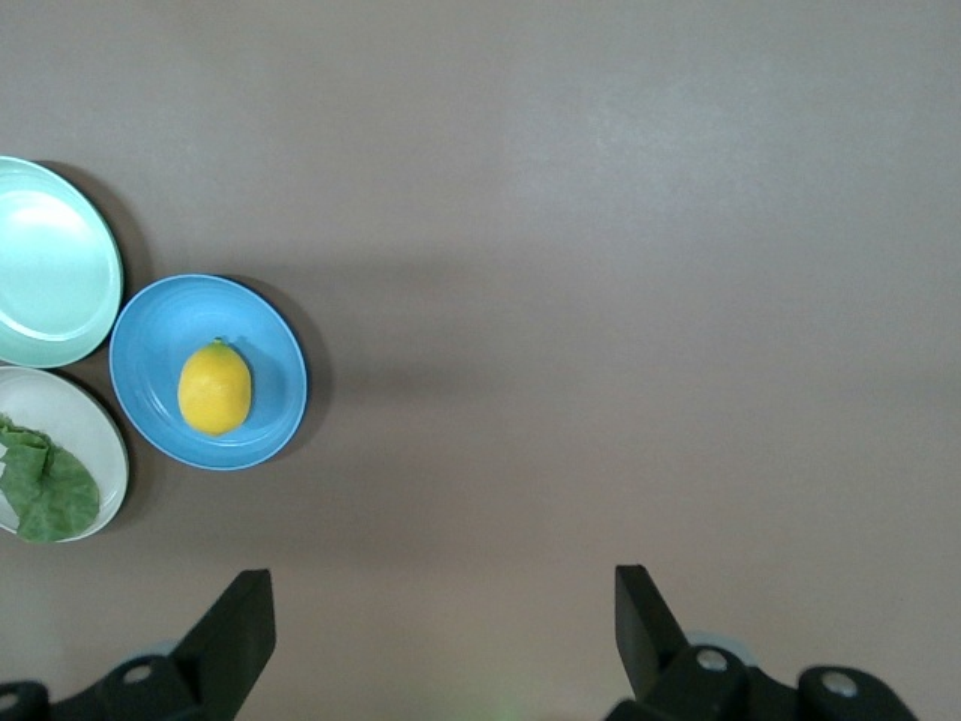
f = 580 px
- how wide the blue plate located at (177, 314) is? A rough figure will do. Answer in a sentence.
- To fit around the blue plate located at (177, 314), the fingers should spread 197 mm.
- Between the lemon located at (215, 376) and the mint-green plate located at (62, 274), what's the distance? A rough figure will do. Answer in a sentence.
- Taking depth into account, the lemon located at (215, 376) and the mint-green plate located at (62, 274) are 196 mm apart.
